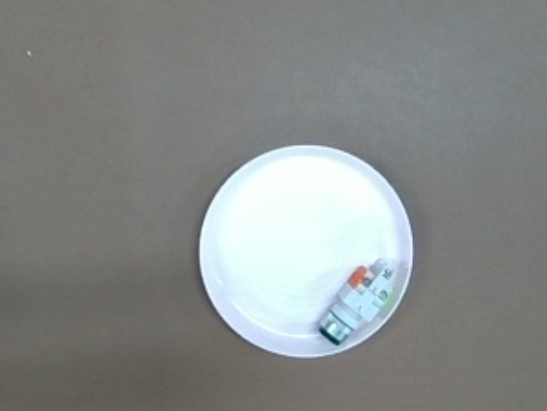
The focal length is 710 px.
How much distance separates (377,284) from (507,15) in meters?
0.257

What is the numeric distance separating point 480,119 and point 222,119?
0.737 feet

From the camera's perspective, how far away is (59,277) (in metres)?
0.624

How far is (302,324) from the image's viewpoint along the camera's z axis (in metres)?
0.628

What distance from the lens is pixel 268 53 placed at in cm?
61.7

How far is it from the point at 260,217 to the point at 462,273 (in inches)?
7.32

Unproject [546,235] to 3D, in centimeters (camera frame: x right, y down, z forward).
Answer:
(24.0, 2.7, 63.1)

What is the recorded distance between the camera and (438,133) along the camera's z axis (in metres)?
0.624

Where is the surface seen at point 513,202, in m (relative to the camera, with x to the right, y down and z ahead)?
(0.210, -0.002, 0.629)

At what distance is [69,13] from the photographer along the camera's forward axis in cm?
61.1

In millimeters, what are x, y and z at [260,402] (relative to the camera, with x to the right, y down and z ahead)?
(-12, 180, 633)

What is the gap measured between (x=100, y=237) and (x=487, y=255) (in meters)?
0.344

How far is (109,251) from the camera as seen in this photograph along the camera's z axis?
62.4cm

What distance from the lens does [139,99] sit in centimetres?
61.7

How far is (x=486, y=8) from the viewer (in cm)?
61.9

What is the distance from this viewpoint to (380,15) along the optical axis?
0.617 meters

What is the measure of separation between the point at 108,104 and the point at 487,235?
35.4cm
